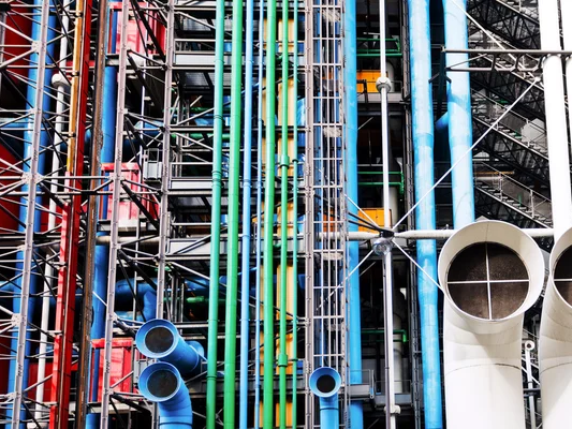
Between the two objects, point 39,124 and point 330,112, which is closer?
point 39,124

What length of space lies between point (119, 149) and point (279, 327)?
526cm

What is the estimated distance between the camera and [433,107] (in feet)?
113

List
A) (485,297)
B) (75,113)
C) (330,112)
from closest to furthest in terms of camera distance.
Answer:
(485,297)
(75,113)
(330,112)

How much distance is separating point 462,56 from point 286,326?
1157cm

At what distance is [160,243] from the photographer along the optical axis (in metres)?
25.9

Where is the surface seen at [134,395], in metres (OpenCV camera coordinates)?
(-3.35, 4.00, 26.00)

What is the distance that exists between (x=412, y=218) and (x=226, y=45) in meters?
7.39

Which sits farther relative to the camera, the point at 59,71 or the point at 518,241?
the point at 59,71

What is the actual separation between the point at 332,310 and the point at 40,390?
24.9 ft

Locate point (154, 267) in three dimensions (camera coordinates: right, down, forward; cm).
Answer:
(-346, 139, 3083)

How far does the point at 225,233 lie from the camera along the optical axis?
27.0 m

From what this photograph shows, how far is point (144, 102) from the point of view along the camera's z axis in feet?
109

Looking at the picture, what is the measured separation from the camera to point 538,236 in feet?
98.8

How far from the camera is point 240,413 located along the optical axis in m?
24.2

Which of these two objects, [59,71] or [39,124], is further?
[59,71]

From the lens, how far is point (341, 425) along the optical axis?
2783 centimetres

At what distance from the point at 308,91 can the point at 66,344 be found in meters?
7.96

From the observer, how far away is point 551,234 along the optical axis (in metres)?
30.1

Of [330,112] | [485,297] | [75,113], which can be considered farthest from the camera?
[330,112]

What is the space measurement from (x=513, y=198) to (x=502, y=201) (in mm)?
1463

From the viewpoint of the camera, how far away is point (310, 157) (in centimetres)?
2672

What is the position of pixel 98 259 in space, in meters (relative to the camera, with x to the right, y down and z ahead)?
(-4.96, 1.18, 31.04)
